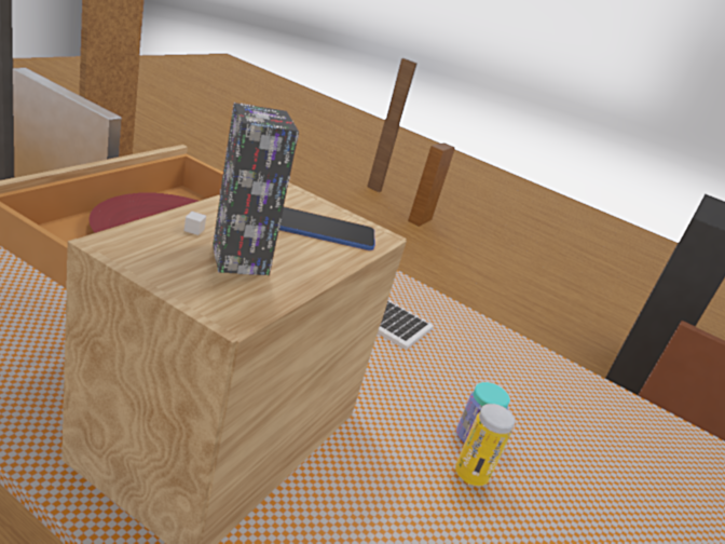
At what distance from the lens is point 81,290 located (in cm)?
79.1

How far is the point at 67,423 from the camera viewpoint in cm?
90.8

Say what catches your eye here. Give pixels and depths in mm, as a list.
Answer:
- box (254, 189): 751 mm
- cube (194, 222): 860 mm
- phone (328, 229): 965 mm
- jar (484, 445): 1063 mm

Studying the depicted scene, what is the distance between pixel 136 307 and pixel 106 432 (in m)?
0.228

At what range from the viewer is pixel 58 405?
1.040 meters

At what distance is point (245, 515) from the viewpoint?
0.938 meters

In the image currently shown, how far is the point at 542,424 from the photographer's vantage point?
4.299 feet

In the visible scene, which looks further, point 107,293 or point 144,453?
point 144,453

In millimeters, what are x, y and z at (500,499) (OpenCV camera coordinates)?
(238, 393, 1100)

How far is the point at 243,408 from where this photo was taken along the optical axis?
0.768 meters

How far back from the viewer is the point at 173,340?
28.78 inches

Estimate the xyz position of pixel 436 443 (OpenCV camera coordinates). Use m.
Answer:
(0.138, 0.319, 1.184)

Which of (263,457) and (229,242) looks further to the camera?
(263,457)

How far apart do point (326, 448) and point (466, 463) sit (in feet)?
0.800

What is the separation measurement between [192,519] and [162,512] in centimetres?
5.8

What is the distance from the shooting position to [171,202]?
3.602ft

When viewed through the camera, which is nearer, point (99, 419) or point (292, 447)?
point (99, 419)

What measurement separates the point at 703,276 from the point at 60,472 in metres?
2.492
